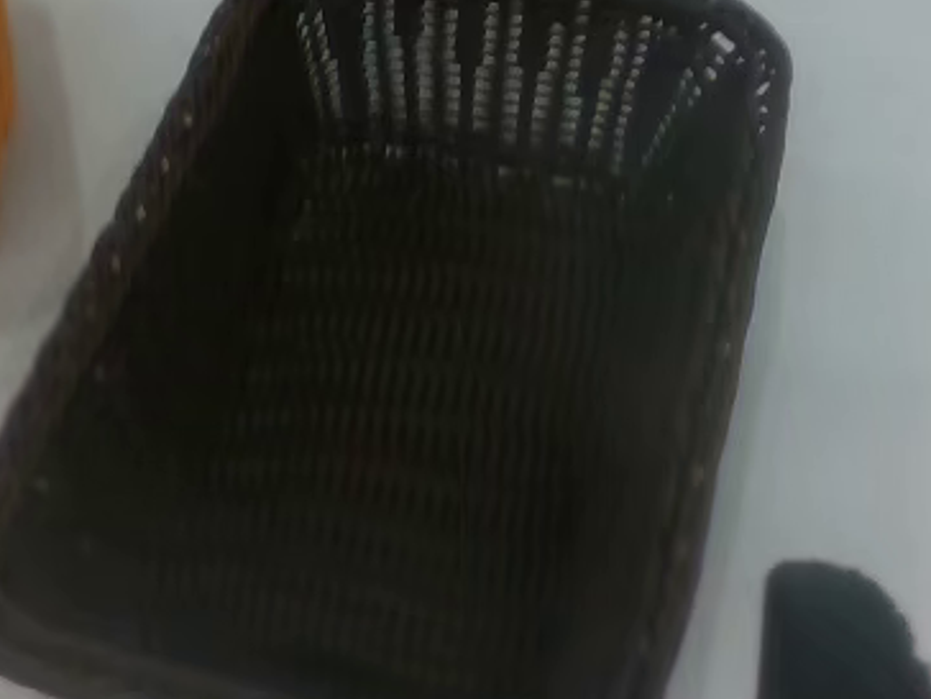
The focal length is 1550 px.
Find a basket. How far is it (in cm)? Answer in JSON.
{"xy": [346, 482], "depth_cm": 54.1}
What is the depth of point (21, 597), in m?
0.424
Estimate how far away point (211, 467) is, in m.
0.546
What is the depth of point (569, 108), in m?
0.605
